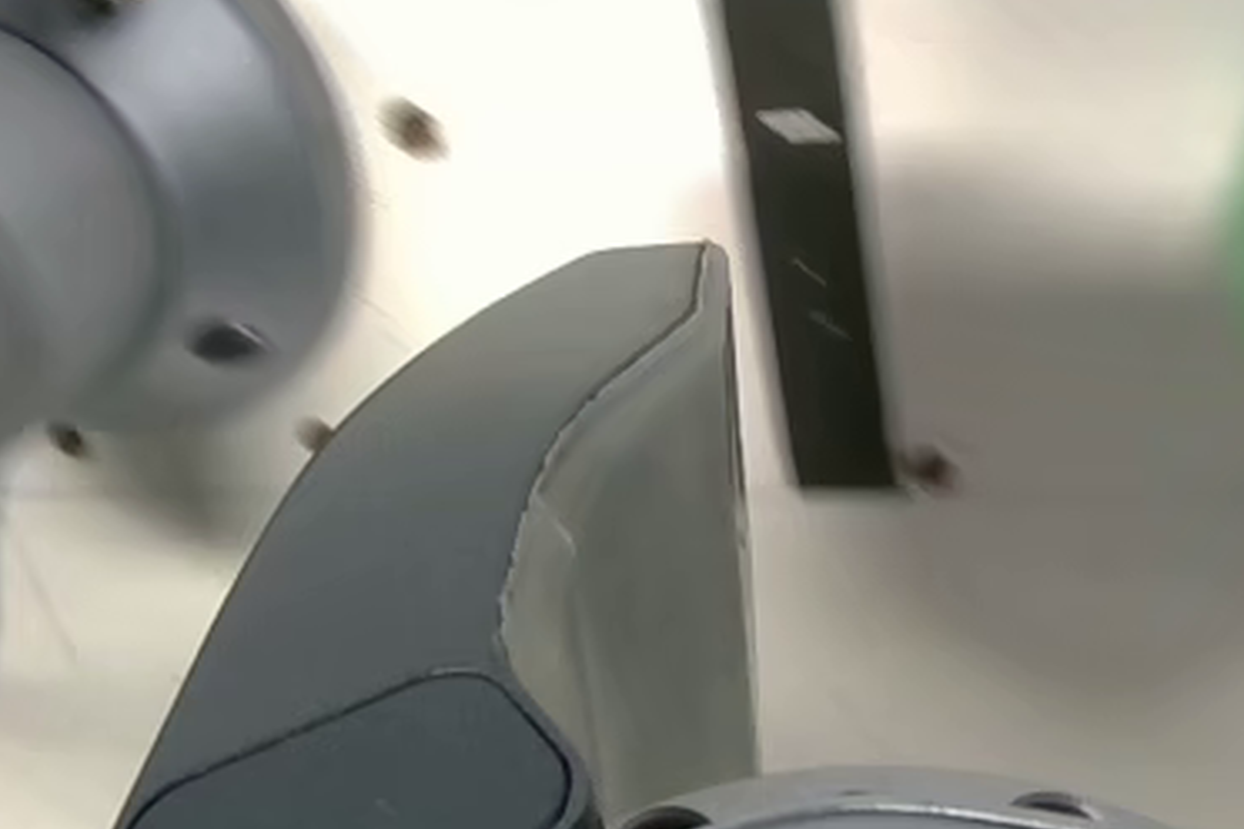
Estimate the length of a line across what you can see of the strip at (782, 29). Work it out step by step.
Real size ≈ 1.6 cm
Edge pixels: (726, 38), (835, 22)
Size in pixels = √((835 - 726)² + (38 - 22)²) = 110 px
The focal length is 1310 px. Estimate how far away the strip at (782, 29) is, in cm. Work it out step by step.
Depth = focal length · real size / size in pixels = 1310 · 1.6 / 110 = 19.1 cm
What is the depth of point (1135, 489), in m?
0.219
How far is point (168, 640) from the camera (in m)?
0.291
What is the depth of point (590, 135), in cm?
20.7
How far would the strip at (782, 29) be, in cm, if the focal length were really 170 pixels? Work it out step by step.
Depth = focal length · real size / size in pixels = 170 · 1.6 / 110 = 2.5 cm
